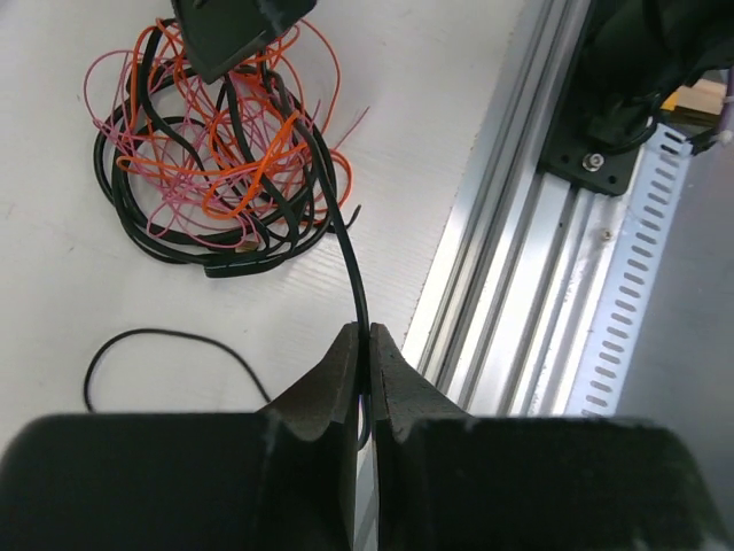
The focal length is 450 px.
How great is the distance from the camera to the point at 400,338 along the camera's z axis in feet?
1.023

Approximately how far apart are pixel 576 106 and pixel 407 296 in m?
0.190

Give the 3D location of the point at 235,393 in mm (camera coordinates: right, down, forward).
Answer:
(-88, 72, 293)

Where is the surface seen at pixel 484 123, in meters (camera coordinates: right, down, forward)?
(0.085, -0.117, 0.331)

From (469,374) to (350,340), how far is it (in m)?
0.215

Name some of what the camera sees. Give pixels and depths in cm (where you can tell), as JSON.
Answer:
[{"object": "aluminium rail", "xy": [505, 287], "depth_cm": 32.6}, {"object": "cables", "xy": [218, 161]}]

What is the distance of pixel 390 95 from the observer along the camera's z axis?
31.9 centimetres

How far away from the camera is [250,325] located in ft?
0.972

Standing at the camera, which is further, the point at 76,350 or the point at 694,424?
the point at 694,424

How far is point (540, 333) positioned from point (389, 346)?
0.237m

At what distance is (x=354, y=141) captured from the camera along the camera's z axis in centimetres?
31.3

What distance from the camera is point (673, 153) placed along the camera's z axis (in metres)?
0.349

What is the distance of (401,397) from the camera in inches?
3.36

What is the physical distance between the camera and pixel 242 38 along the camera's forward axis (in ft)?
0.535

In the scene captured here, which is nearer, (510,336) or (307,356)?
(307,356)

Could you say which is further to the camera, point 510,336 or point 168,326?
point 510,336

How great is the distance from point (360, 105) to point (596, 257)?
206mm

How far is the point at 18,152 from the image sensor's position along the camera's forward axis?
11.07 inches
